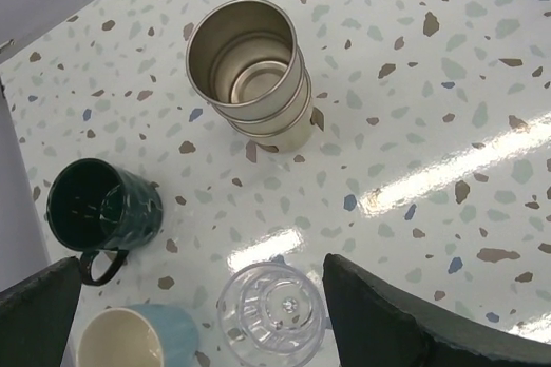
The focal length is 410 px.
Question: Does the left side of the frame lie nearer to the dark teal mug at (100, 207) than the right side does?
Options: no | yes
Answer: yes

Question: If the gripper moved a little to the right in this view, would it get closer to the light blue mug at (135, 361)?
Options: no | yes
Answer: no

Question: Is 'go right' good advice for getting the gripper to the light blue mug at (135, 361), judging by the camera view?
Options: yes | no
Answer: no

